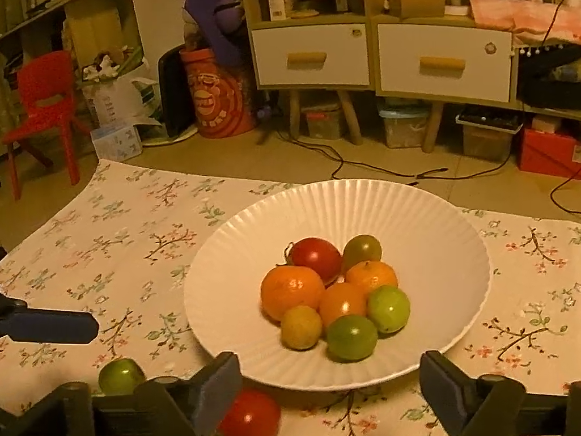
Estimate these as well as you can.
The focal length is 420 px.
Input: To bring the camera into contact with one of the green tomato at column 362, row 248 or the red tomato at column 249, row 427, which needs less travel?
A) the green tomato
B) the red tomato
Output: B
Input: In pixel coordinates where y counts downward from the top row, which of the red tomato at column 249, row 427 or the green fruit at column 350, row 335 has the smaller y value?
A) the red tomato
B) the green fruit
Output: B
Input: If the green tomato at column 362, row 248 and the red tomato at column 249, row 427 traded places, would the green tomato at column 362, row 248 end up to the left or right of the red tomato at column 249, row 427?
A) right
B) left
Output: B
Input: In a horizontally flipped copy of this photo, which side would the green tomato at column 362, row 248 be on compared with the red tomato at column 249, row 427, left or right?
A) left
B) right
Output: A
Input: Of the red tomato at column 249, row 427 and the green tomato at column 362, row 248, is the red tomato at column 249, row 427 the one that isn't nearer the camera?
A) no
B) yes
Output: A
